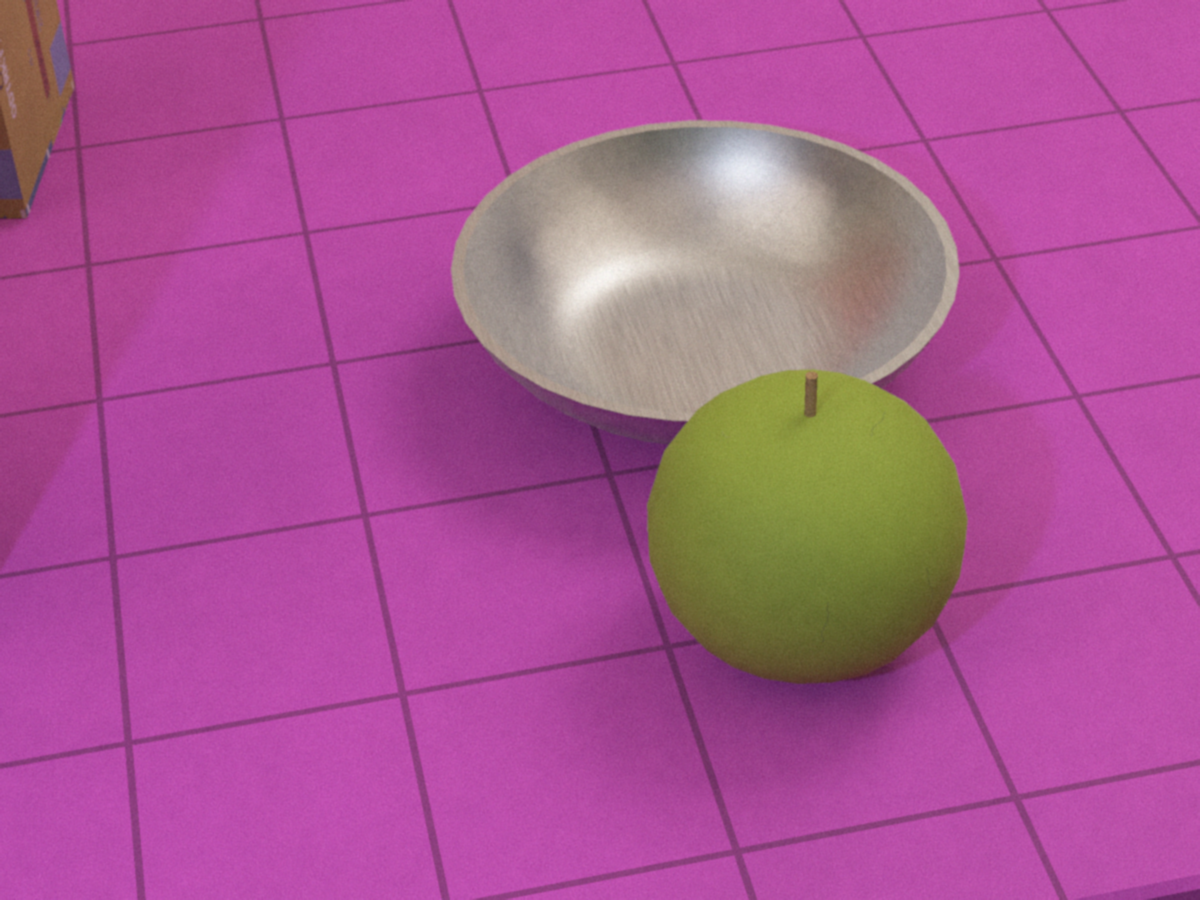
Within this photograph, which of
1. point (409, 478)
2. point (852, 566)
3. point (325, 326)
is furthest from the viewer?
point (325, 326)

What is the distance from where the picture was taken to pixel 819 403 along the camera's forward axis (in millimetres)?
476

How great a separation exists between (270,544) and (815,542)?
145 millimetres

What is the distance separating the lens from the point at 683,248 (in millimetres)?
614

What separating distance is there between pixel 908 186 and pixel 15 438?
0.235 meters

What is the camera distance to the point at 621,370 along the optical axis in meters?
0.580

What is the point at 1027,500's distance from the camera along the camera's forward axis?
0.545 meters

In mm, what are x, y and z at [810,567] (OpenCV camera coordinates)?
(42, 24, 461)

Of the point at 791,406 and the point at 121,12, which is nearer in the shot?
the point at 791,406

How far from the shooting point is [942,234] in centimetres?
57.4

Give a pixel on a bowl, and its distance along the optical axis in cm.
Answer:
[699,269], 61.1 cm

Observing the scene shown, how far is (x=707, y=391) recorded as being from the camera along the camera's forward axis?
0.573 metres

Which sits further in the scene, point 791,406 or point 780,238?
point 780,238

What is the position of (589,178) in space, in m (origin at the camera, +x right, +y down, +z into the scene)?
(-0.003, -0.072, 0.611)

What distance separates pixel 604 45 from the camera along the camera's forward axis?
2.319ft

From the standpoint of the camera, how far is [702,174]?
0.617 metres

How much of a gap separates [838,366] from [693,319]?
0.042 metres

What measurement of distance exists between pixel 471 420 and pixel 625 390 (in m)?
0.039
